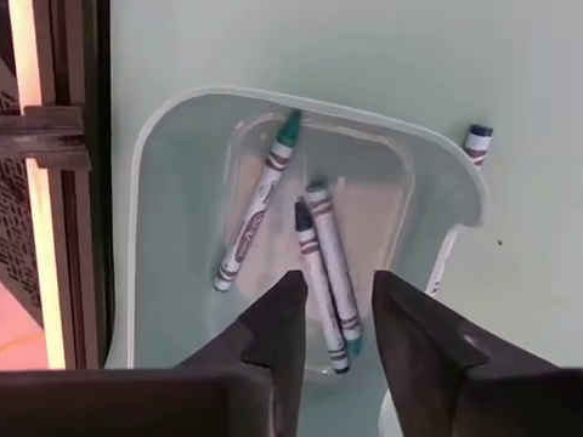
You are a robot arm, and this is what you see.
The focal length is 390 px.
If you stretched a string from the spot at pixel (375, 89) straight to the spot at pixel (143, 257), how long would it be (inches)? 4.5 inches
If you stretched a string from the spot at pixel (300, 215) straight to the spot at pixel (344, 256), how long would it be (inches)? 1.1 inches
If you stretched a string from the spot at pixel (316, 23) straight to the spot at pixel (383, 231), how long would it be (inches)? 3.6 inches
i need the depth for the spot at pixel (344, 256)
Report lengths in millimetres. 182 millimetres
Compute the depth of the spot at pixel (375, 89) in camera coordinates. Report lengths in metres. 0.157 metres
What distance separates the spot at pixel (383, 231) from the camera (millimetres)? 178 millimetres
